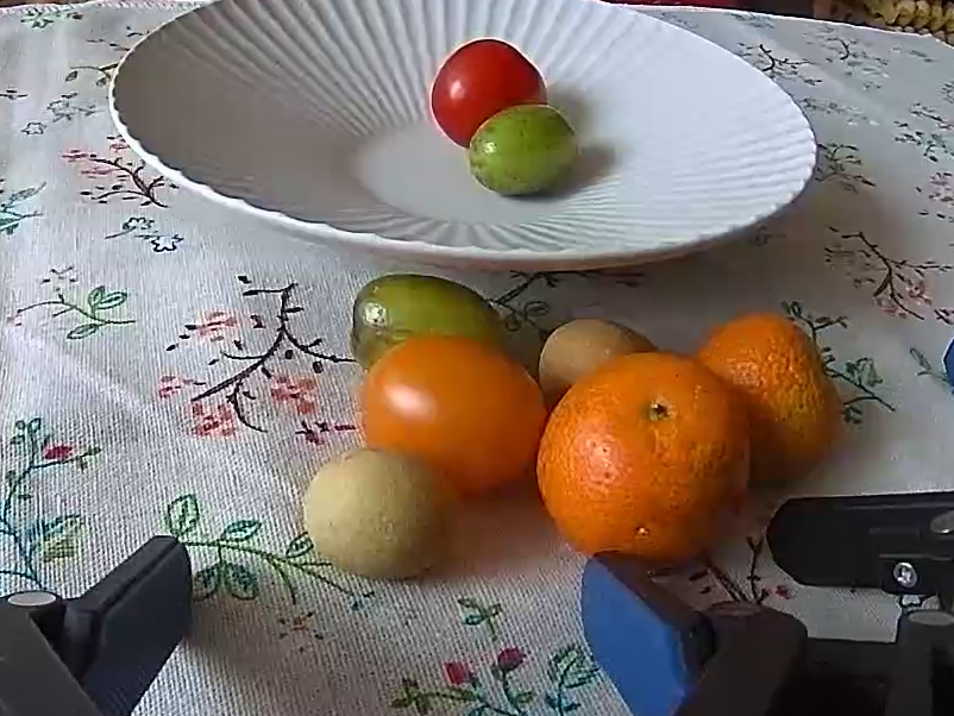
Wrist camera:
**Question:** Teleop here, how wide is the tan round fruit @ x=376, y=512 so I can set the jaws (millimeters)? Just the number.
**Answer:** 26

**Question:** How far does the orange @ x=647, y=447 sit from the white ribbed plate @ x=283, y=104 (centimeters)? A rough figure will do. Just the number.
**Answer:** 18

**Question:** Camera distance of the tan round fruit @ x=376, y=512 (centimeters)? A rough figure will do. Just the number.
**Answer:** 15

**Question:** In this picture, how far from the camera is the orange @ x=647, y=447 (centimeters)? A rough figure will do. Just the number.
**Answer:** 15

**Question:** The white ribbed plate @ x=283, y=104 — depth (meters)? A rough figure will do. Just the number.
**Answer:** 0.28

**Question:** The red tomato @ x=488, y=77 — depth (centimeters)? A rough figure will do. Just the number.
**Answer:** 27

